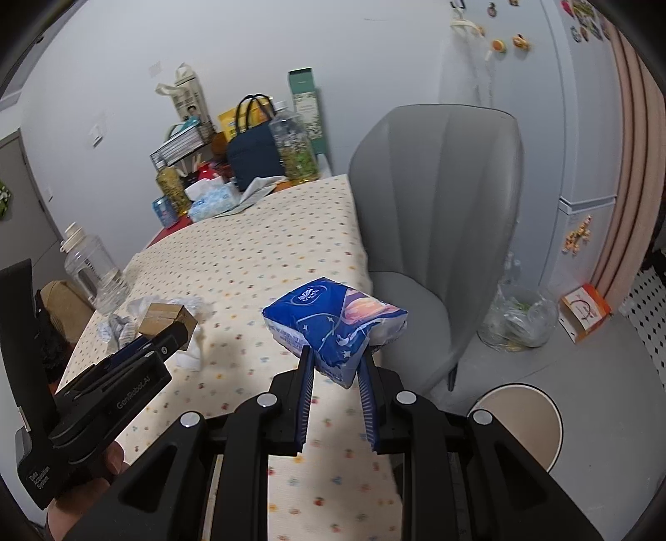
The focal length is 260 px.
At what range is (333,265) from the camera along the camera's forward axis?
0.335m

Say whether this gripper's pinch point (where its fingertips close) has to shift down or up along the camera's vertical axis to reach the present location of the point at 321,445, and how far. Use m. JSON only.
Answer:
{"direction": "down", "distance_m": 0.088}

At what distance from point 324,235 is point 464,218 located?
292 millimetres

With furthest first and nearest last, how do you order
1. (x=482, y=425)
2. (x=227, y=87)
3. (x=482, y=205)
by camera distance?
(x=227, y=87), (x=482, y=205), (x=482, y=425)

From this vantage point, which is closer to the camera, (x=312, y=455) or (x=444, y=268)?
(x=312, y=455)

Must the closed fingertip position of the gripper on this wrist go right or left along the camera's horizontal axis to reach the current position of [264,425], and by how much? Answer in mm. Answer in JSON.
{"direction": "left", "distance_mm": 22}

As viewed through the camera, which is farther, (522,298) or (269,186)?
(522,298)

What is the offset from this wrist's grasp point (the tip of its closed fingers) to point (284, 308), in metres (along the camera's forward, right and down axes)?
(0.010, -0.027, -0.024)

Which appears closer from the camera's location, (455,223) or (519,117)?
(455,223)

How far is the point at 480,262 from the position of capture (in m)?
0.401

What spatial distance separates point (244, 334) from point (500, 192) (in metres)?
0.422

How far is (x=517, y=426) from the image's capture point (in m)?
0.462

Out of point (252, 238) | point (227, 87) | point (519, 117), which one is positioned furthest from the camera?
point (227, 87)

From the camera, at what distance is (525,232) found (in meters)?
0.844

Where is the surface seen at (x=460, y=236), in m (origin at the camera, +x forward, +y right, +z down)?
(0.482, 0.267, -0.101)

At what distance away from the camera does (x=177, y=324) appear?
17.3 cm

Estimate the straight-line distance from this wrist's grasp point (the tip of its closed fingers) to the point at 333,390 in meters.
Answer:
0.093

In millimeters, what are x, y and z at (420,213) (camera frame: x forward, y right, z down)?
(589, 216, -176)

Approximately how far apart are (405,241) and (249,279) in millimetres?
457

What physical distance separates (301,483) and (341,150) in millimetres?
1094

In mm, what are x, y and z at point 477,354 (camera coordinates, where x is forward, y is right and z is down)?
(904, 594, 284)

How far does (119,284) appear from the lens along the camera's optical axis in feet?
1.464

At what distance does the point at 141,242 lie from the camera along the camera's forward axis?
44.91 inches

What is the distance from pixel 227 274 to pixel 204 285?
0.148 feet

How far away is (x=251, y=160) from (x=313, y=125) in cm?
33.9

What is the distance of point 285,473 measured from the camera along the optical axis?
0.514ft

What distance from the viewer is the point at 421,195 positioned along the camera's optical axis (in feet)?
1.855
